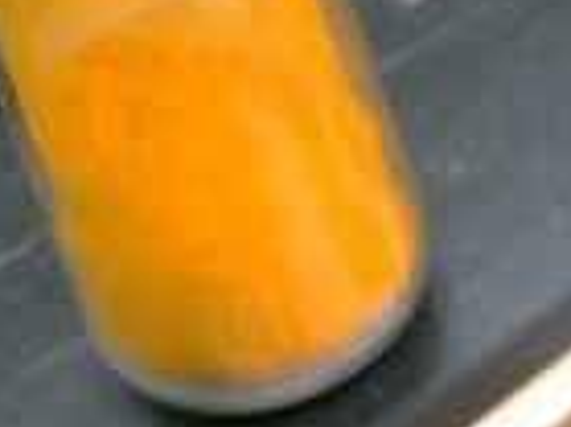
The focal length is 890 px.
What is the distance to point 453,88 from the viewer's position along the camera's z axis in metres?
0.23

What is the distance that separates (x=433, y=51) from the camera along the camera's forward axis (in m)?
0.25

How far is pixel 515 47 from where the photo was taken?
0.24 metres

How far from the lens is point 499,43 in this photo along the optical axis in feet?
0.79

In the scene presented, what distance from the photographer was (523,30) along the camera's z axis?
0.24 m
